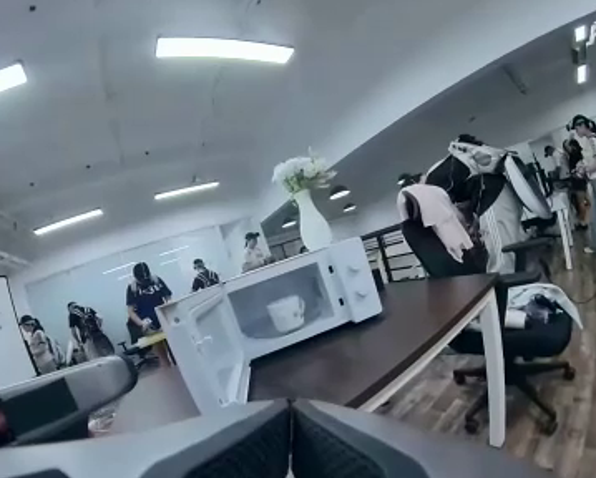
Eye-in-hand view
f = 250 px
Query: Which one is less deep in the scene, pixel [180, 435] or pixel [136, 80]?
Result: Pixel [180, 435] is nearer the lens.
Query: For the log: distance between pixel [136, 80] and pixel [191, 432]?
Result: Somewhere around 3.98 metres.
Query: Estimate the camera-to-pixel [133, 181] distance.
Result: 4.77 metres from the camera.
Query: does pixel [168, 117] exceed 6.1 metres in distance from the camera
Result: No.
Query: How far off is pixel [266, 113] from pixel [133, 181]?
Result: Just about 3.07 metres.
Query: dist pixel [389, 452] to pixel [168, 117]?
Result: Somewhere around 4.65 metres.
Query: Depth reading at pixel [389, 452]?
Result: I'd say 0.06 metres.
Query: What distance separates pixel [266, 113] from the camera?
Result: 4.47 metres or so.
